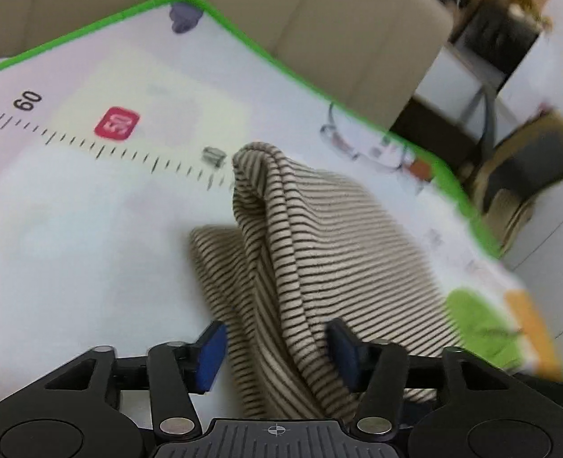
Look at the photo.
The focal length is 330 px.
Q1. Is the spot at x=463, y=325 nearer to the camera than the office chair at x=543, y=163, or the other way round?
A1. The spot at x=463, y=325

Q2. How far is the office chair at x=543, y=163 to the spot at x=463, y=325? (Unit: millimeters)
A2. Roughly 946 mm

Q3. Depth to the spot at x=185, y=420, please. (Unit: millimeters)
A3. Roughly 60 mm

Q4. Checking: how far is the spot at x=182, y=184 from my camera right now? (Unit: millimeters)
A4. Roughly 262 mm

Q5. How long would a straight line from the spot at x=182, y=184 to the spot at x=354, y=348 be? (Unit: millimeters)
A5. Roughly 202 mm

